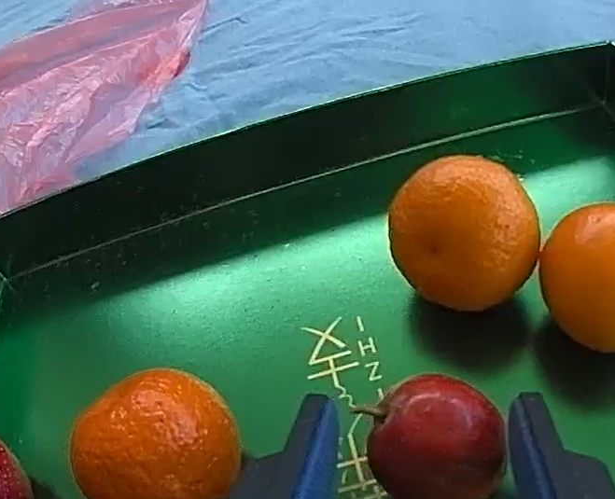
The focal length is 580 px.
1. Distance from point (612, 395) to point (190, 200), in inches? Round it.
approx. 7 in
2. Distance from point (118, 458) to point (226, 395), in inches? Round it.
approx. 2 in
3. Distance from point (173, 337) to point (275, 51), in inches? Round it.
approx. 8 in
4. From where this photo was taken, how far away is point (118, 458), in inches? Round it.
approx. 5 in
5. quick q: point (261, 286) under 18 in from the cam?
yes
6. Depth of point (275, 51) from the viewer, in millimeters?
approx. 326 mm
